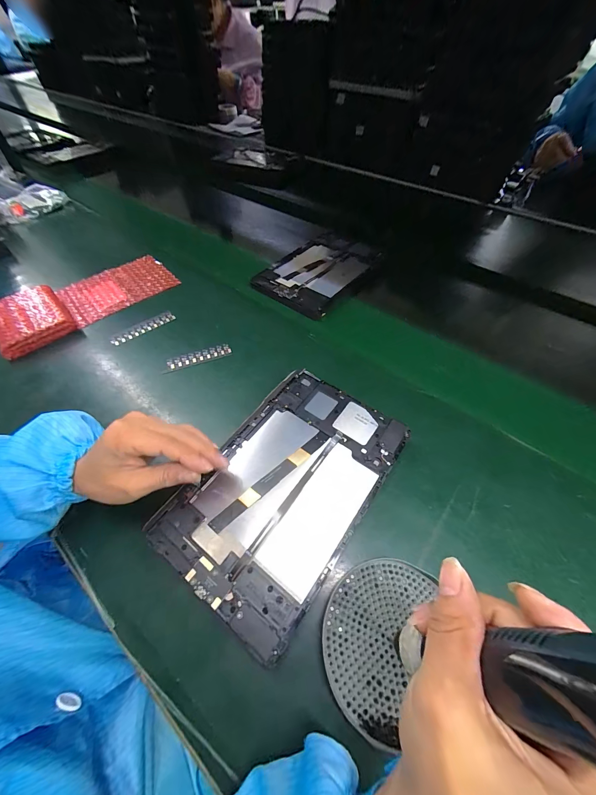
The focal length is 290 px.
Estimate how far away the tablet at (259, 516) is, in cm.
29.1
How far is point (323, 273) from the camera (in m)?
0.534
